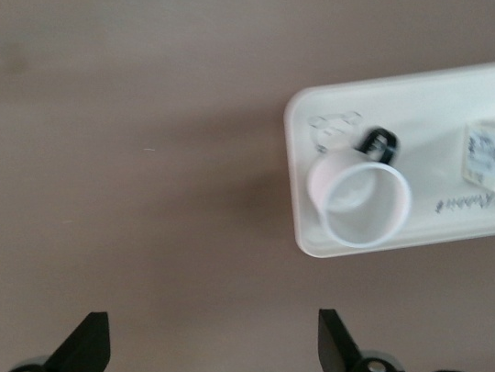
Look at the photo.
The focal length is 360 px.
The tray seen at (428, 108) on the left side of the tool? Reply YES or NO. NO.
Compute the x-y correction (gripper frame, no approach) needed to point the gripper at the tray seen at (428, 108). Right: 23.7 centimetres; up: 12.9 centimetres.
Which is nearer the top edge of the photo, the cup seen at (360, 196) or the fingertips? The cup seen at (360, 196).
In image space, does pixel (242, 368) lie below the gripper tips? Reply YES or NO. YES.
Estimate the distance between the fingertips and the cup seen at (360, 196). 33.9 centimetres.
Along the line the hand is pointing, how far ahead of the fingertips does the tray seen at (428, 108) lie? 27.0 centimetres.
